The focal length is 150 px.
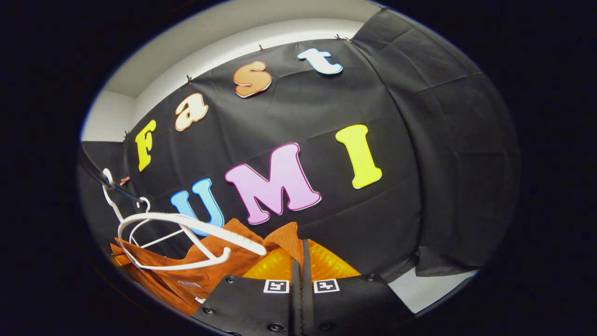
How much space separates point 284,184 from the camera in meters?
0.596

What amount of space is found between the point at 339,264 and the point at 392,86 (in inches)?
38.21

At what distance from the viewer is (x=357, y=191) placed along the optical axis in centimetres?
61.6

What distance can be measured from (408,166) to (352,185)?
1.177 ft

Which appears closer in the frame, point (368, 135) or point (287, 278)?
point (287, 278)

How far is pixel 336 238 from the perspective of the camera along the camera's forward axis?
24.05 inches

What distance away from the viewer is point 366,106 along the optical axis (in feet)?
2.052

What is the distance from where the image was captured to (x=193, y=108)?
57.8 cm

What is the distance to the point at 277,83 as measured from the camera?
0.603m

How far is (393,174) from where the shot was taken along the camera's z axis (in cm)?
62.9

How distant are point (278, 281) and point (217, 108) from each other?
30.66 inches

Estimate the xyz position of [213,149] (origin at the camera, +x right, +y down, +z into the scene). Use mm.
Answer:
(-388, -113, 587)

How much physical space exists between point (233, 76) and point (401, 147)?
3.231 ft

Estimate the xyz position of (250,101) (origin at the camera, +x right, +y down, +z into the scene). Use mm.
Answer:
(-227, -367, 598)

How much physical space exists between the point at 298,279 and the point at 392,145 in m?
0.758

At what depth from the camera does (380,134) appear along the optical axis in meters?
0.626

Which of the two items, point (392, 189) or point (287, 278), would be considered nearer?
point (287, 278)

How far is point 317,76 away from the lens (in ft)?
2.017

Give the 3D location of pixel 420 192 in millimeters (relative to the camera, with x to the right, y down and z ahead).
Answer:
(704, 137, 647)

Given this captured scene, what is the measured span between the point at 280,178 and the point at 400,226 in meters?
0.713
